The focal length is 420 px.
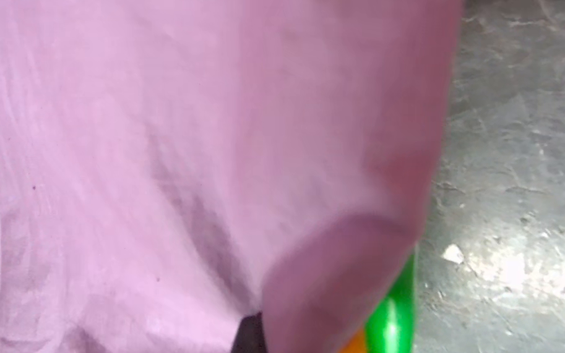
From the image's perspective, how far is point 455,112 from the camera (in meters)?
0.180

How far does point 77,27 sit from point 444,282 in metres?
0.187

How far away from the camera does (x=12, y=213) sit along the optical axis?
0.168 m

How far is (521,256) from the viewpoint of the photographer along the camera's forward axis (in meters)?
0.188

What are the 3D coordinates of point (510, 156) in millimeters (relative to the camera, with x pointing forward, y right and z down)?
(176, 95, -9)

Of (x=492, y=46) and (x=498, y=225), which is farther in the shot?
(x=498, y=225)

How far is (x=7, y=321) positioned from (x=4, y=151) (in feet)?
0.223

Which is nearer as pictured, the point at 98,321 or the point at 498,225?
the point at 98,321

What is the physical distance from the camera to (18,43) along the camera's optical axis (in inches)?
5.24

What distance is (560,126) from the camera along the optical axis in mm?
163

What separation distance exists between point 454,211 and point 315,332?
126 mm

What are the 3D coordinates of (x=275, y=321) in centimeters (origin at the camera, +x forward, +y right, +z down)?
(9.5, -0.2, 2.8)

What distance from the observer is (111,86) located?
4.81 inches

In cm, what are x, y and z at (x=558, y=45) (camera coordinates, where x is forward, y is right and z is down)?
(15.4, 10.4, -4.7)

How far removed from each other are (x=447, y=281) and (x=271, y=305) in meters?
0.133

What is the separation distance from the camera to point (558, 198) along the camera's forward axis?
0.173 meters

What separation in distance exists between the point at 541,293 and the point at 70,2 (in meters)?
0.211

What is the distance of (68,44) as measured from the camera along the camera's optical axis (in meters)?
0.123

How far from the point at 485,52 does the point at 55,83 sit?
0.162m

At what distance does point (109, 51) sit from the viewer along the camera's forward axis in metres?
0.118
